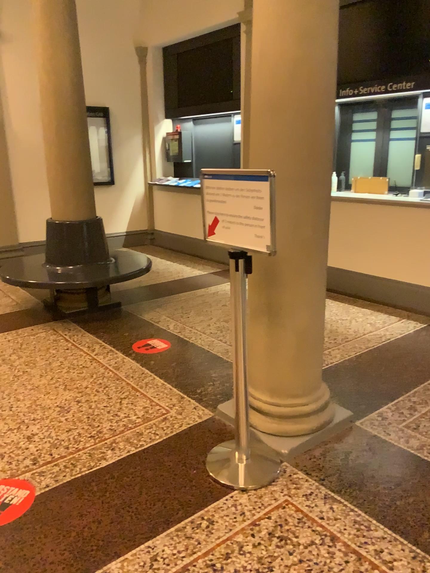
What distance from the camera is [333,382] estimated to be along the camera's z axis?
9.92 feet

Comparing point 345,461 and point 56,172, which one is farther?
point 56,172

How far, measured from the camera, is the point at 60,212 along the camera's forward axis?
4258 mm

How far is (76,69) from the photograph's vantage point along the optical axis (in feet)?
13.4

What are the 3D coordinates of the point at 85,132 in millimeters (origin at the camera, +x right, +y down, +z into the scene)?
(-1160, -1333, 4270)

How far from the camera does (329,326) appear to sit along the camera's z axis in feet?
13.0

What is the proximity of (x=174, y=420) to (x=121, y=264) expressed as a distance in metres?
2.05

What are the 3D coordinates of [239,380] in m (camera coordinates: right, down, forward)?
(0.12, 0.49, 2.31)

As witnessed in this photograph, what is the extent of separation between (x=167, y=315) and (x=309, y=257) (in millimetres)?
2287

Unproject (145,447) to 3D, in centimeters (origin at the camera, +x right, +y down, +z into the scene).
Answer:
(-34, 84, 238)

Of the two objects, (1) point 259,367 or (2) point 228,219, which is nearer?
(2) point 228,219

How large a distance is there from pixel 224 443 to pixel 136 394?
30.6 inches

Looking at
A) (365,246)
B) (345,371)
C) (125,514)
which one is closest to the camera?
(125,514)

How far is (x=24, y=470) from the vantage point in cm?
221

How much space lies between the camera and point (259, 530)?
184 cm

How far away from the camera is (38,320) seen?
4.23 metres

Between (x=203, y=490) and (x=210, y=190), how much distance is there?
1.29m

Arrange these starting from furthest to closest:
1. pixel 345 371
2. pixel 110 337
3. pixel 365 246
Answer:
pixel 365 246
pixel 110 337
pixel 345 371

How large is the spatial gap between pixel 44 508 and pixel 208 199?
57.6 inches

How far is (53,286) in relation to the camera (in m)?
3.95

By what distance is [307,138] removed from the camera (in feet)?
6.80

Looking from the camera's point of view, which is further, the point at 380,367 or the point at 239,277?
the point at 380,367

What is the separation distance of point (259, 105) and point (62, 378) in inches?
84.0
